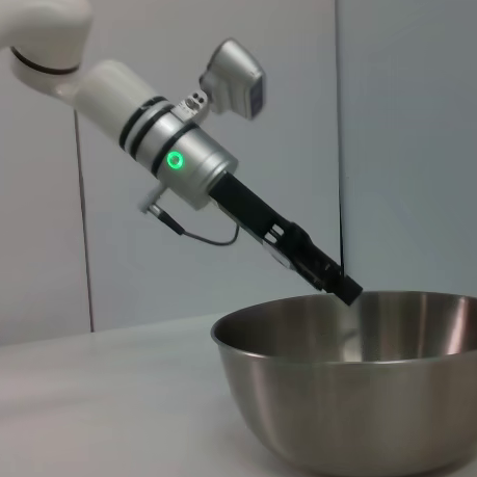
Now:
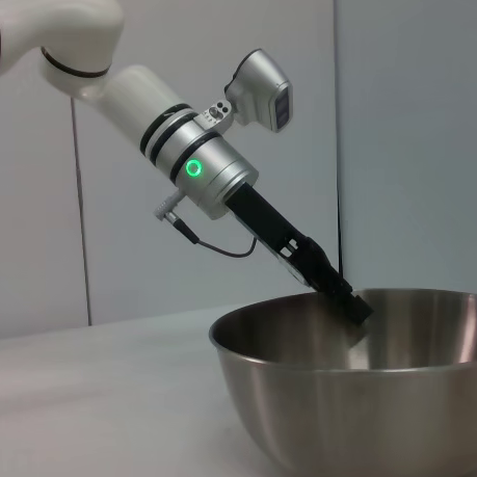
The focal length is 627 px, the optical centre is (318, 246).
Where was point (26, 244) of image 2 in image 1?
[28, 249]
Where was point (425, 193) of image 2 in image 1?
[426, 198]
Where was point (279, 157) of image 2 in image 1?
[280, 162]
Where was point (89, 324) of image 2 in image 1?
[91, 331]
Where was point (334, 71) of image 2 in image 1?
[335, 76]
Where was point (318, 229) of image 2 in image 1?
[320, 231]
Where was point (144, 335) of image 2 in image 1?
[146, 339]
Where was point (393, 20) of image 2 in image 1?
[393, 25]
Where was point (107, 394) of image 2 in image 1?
[108, 399]
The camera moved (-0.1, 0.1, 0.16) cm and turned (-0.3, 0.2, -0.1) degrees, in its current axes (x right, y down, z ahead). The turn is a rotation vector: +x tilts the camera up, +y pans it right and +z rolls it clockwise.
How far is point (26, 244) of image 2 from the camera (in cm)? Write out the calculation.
Same point in image 1: (28, 249)
Lens distortion: small
With the camera's turn undone = (28, 249) rotated by (0.3, -0.2, 0.1) degrees = (25, 245)
Disparity in x = 25 - 26 = -1 px, too small to triangulate
Depth ≈ 80.4 cm
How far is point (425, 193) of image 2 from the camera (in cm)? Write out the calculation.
Same point in image 1: (426, 198)
Lens distortion: small
With the camera's turn undone = (426, 198) rotated by (0.3, -0.2, 0.1) degrees = (424, 195)
Disparity in y = 195 - 193 = 2 px, too small to triangulate
Depth ≈ 87.1 cm
